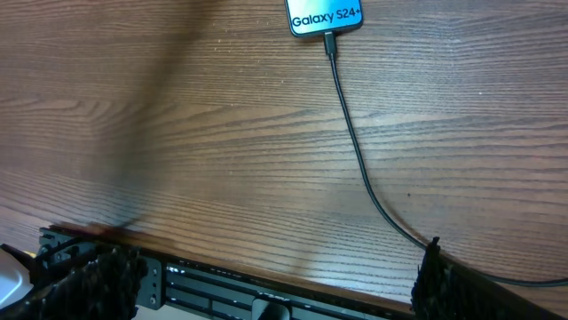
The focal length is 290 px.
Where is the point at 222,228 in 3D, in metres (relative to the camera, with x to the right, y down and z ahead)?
(-0.075, 0.088, 0.365)

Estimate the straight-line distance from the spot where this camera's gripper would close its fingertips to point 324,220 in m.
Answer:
0.234

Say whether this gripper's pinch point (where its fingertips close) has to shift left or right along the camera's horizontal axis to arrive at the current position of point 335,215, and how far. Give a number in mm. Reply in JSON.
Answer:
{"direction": "right", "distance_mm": 59}

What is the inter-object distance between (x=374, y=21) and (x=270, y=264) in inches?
11.53

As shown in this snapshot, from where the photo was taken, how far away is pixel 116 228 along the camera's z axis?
424mm

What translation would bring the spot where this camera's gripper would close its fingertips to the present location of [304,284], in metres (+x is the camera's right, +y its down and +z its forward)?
(0.027, 0.110, 0.237)

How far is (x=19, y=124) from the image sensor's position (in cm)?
48.6

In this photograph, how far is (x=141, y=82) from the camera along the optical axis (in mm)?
395

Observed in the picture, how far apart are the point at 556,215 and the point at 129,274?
1.095ft

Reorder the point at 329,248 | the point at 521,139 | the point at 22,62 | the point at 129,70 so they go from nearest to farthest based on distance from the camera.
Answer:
1. the point at 521,139
2. the point at 329,248
3. the point at 129,70
4. the point at 22,62

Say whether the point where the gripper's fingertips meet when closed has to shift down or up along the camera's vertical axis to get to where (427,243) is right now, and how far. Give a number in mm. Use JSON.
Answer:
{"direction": "down", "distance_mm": 50}

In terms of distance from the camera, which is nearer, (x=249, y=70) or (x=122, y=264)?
(x=122, y=264)

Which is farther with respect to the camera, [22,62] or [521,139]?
[22,62]

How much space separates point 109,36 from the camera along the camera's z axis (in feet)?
1.346

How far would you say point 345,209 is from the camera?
313 mm

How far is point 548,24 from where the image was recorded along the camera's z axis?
0.248 metres

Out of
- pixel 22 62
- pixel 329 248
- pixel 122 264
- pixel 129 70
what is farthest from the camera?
pixel 22 62

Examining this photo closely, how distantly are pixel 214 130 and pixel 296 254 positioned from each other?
0.181 m

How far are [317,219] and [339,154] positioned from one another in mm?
77

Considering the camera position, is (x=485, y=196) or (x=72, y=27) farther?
(x=72, y=27)

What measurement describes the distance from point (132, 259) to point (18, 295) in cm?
28.0

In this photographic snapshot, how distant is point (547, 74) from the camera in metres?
0.249

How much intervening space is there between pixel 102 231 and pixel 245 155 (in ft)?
0.888

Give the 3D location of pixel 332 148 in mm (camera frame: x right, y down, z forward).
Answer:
(55, -11, 314)

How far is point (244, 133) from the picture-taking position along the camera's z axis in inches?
13.69

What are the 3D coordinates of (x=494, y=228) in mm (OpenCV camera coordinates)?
(201, 65, 268)

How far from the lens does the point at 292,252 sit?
1.100ft
